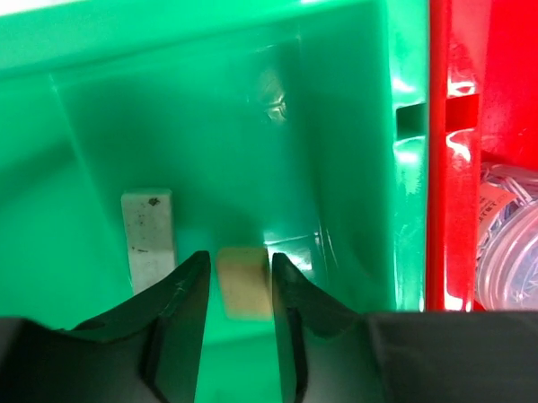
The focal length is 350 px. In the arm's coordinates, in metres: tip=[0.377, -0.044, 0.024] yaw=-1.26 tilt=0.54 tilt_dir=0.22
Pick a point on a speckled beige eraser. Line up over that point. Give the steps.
Speckled beige eraser: pixel (243, 269)
Going straight down, the gripper lands at: (239, 258)
Gap right in the image: about 0.002 m
Gap up in the image: about -0.001 m
Image right, in the arm's axes = (cos(yaw), sin(yaw)) = (cos(-1.26), sin(-1.26)) = (0.306, -0.952)
Image up, in the arm's axes = (-sin(yaw), cos(yaw)) = (0.952, 0.306)
Move = gap right * image right + gap up * image up = 0.002 * (0.306, -0.952) + (-0.001) * (0.952, 0.306) = (0.000, -0.002) m
Goal = tip + move = (0.377, -0.044) + (0.000, -0.002) = (0.377, -0.046) m
Length of the move = sqrt(0.000^2 + (-0.002)^2) = 0.002 m
Lined up before the move (within 0.02 m)? 0.002 < 0.02, so yes
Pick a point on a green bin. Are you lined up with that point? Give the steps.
Green bin: pixel (277, 112)
Going straight down, the gripper lands at: (239, 258)
Gap right in the image: about 0.017 m
Gap up in the image: about 0.059 m
Image right, in the arm's axes = (cos(yaw), sin(yaw)) = (cos(-1.26), sin(-1.26)) = (0.306, -0.952)
Image up, in the arm's axes = (-sin(yaw), cos(yaw)) = (0.952, 0.306)
Move = gap right * image right + gap up * image up = 0.017 * (0.306, -0.952) + 0.059 * (0.952, 0.306) = (0.061, 0.002) m
Goal = tip + move = (0.377, -0.044) + (0.061, 0.002) = (0.438, -0.042) m
Length of the move = sqrt(0.061^2 + 0.002^2) = 0.061 m
Lined up (within 0.02 m)? 0.061 >= 0.02, so no
